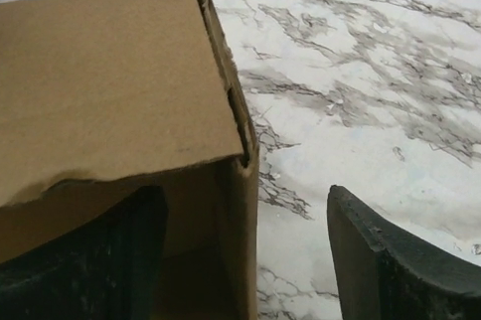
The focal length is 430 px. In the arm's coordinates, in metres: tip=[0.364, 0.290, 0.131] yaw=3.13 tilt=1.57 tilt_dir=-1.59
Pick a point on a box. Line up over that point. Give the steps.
Box: pixel (72, 92)
Going straight down, the gripper lands at: (244, 195)
Error right in the picture ≈ -0.034 m
Error up in the picture ≈ -0.016 m, after correcting for the viewing angle (in raw pixels, the point is above the landing spot)
Picture right, in the arm's axes = (cos(yaw), sin(yaw)) = (cos(3.13), sin(3.13)) = (-1.000, 0.012)
Picture up, in the arm's axes = (-sin(yaw), cos(yaw)) = (-0.012, -1.000)
Move = error right × picture right + error up × picture up = -0.034 × (-1.000, 0.012) + (-0.016) × (-0.012, -1.000) = (0.034, 0.016) m
New position = tip + move = (0.364, 0.290) + (0.034, 0.016) = (0.398, 0.306) m
Length of the move = √(0.034² + 0.016²) = 0.038 m
Already lined up (within 0.02 m)? 0.038 ≥ 0.02, so no
